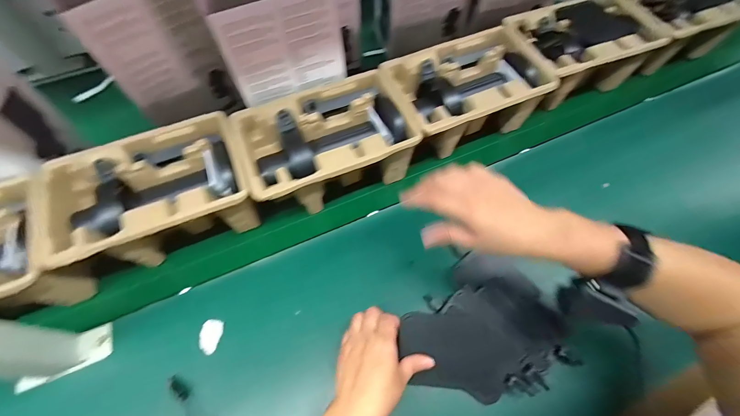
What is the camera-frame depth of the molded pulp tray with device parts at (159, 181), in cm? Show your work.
Edges: (38, 238), (244, 175)
Actual span across the line of sight ≈ 28.5 cm
Span in pixels = √((244 − 38)² + (238 − 175)²) = 215 px
Focal length ≈ 330 px
Depth = focal length × actual span ÷ span in pixels = 330 × 28.5 ÷ 215 = 43.7 cm
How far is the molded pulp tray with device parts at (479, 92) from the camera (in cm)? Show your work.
Edges: (414, 113), (544, 60)
Actual span across the line of sight ≈ 22.6 cm
Span in pixels = √((544 − 414)² + (113 − 60)²) = 140 px
Depth = focal length × actual span ÷ span in pixels = 330 × 22.6 ÷ 140 = 53.3 cm
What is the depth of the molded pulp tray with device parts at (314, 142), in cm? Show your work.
Edges: (245, 175), (415, 120)
Actual span across the line of sight ≈ 25.9 cm
Span in pixels = √((415 − 245)² + (175 − 120)²) = 179 px
Depth = focal length × actual span ÷ span in pixels = 330 × 25.9 ÷ 179 = 47.7 cm
